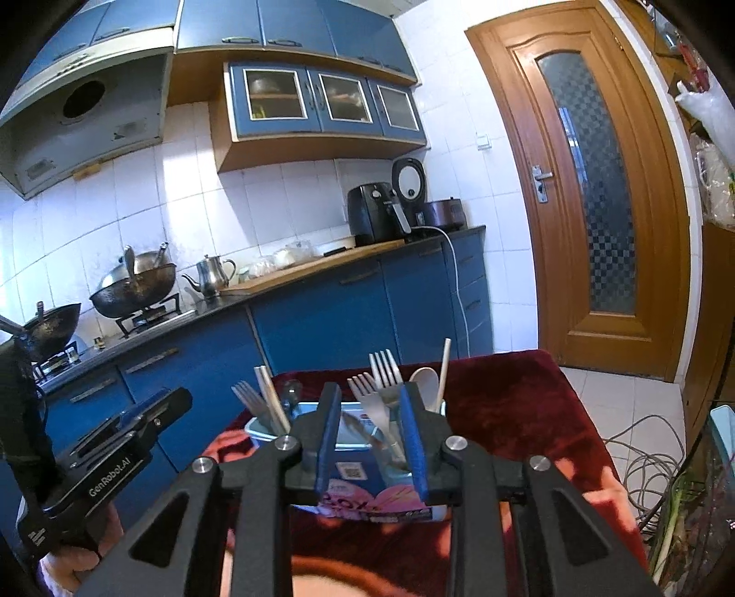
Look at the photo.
**Question:** Say which is nearer to the lens: the holder @ 362,459 or point 516,414.
**Answer:** the holder @ 362,459

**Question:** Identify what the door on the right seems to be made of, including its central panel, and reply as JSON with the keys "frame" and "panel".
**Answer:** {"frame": "wood", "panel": "glass"}

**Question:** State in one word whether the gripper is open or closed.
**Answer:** Open

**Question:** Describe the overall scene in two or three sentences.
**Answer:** This is a kitchen with blue cabinets, white tiled walls and a wooden door with a patterned glass panel. In the foreground, a gripper faces a container of forks, a spoon and other utensils on a dark red cloth. Pans sit on the stove to the left, and a loose coil of cable lies on the floor to the right.

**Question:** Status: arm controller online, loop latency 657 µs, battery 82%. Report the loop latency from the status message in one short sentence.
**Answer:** The loop latency is 657 µs.

